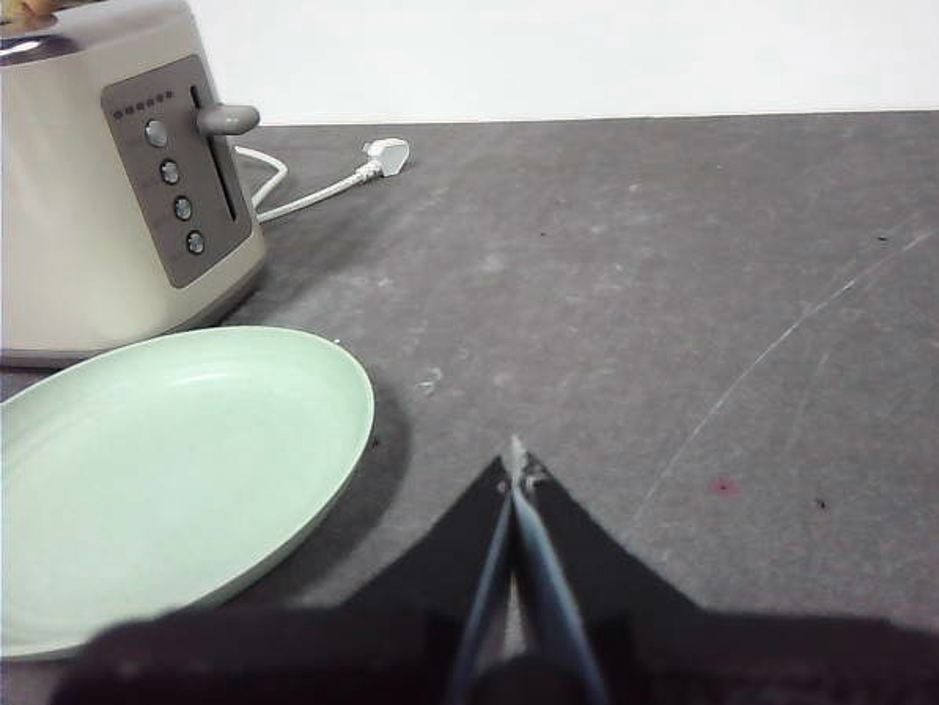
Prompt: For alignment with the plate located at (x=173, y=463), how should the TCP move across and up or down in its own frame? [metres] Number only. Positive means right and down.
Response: -0.158, 0.102

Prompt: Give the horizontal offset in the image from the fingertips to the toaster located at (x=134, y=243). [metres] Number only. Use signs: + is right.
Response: -0.196

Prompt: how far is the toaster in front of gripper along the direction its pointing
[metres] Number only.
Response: 0.246

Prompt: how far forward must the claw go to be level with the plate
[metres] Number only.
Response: 0.171

